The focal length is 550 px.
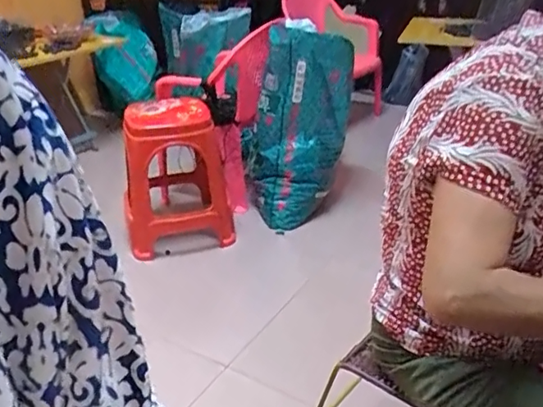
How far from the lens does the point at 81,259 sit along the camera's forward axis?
21.9 cm

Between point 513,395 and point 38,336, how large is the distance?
2.255 ft

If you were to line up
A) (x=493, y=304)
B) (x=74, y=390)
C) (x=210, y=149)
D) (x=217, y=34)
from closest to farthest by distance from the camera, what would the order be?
(x=74, y=390)
(x=493, y=304)
(x=210, y=149)
(x=217, y=34)

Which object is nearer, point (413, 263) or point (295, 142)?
point (413, 263)

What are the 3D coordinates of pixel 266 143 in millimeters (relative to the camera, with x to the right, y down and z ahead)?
(-17, -196, 1803)

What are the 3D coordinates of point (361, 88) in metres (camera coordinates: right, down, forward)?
(0.437, -0.561, 2.699)

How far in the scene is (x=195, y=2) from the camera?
2.205m

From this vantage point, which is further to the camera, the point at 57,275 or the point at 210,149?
the point at 210,149

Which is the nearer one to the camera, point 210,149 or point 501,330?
point 501,330

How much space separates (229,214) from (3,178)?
60.75 inches

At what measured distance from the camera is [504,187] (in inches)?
23.90

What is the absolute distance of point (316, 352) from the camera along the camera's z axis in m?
1.387

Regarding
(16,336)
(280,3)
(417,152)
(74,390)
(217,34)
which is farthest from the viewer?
(280,3)

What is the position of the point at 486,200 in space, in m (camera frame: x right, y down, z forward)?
(0.236, -0.003, 0.608)

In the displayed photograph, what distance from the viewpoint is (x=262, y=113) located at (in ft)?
5.915

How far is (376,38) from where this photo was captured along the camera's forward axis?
91.14 inches

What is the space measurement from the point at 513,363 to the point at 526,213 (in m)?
0.193

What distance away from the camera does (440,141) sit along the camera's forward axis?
26.54 inches

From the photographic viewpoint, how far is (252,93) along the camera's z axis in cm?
180.6

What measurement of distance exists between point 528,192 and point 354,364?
0.396 metres

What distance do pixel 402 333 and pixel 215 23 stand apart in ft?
5.200

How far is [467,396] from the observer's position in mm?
761

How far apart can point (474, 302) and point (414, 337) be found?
0.652ft
